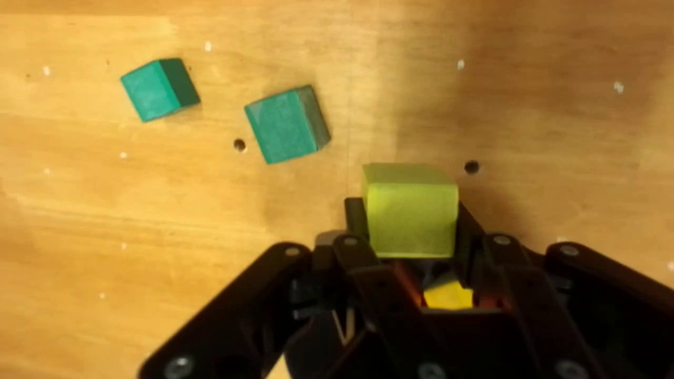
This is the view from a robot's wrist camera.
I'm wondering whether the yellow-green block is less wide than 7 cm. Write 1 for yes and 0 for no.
1
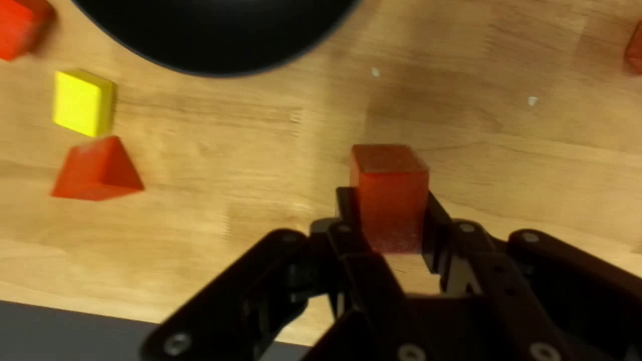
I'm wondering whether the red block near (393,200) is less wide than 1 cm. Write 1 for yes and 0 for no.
0
